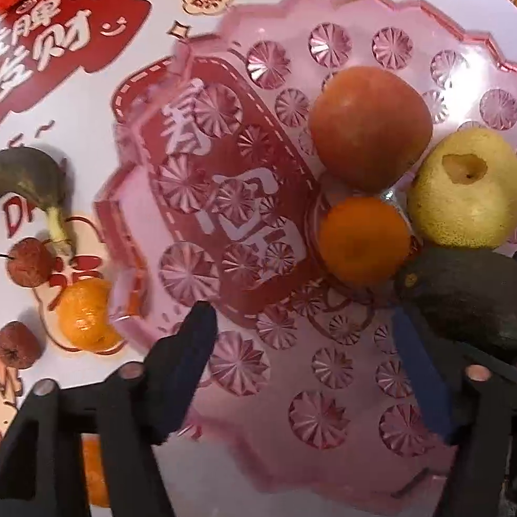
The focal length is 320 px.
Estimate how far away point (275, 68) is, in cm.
16.9
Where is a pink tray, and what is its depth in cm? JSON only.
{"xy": [213, 204], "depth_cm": 15.8}
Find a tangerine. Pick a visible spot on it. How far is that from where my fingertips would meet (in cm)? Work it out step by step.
Where the fingertips would meet: pixel (300, 309), depth ≈ 13.1 cm
Tangerine: pixel (362, 237), depth ≈ 14.1 cm
Forward = object depth - fingertip depth = 14.1 - 13.1 = 1.0 cm
Right of the fingertips ≈ 2.7 cm
Down from the fingertips ≈ -2.9 cm
Distance = sqrt(forward^2 + right^2 + down^2) = sqrt(1.0^2 + 2.7^2 + (-2.9)^2) = 4.1 cm
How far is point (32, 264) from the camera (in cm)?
14.2
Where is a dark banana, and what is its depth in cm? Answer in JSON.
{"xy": [41, 185], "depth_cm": 15.4}
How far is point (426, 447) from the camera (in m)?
0.110
